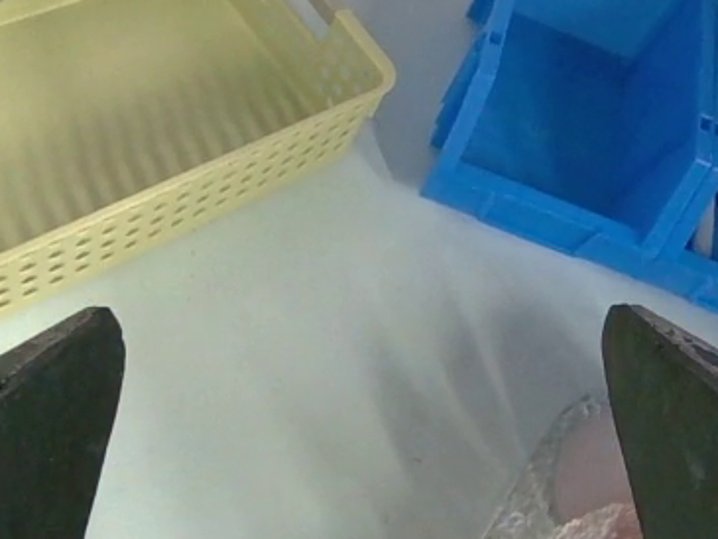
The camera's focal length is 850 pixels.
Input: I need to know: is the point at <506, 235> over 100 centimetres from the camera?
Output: nope
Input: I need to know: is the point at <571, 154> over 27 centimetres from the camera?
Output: yep
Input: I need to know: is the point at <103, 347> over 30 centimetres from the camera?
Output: nope
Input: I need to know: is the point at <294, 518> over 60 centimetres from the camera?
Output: nope
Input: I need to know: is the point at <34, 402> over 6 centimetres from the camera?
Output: yep
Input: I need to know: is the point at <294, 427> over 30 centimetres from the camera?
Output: yep
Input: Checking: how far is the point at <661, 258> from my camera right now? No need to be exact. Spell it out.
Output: fifty-three centimetres
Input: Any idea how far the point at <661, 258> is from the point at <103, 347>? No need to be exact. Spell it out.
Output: forty-six centimetres
